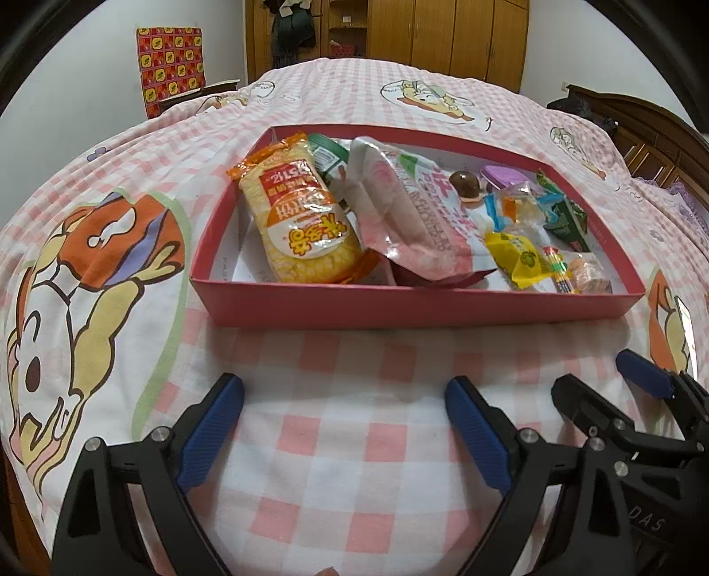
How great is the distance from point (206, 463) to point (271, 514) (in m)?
0.030

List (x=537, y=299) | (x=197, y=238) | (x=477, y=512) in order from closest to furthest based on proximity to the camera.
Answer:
(x=477, y=512) → (x=537, y=299) → (x=197, y=238)

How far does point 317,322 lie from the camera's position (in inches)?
4.24

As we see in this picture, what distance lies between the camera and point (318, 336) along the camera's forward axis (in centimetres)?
11.2

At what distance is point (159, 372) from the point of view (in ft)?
0.318

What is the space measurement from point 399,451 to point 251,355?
7.0 cm

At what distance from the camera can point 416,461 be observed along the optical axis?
0.085 metres

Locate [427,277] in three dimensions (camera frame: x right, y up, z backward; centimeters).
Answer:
(2.7, 0.8, -8.4)

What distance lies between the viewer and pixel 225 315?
0.103 meters

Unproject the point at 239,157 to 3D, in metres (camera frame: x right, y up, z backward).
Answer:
(-0.087, 0.123, -0.192)

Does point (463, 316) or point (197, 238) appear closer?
point (463, 316)

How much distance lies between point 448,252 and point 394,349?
1.84 inches

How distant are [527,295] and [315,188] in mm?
103

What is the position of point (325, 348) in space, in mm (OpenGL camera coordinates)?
(-7, -19, -110)

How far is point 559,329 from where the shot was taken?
118 mm

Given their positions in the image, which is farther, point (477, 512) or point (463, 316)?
point (463, 316)

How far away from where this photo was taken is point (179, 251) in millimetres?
134

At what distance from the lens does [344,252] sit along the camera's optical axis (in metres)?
0.109

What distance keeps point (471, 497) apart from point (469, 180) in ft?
0.649

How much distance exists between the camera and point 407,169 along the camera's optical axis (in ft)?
0.330

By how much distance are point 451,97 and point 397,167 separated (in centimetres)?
74.8

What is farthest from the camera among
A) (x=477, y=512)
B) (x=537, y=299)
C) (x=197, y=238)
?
(x=197, y=238)
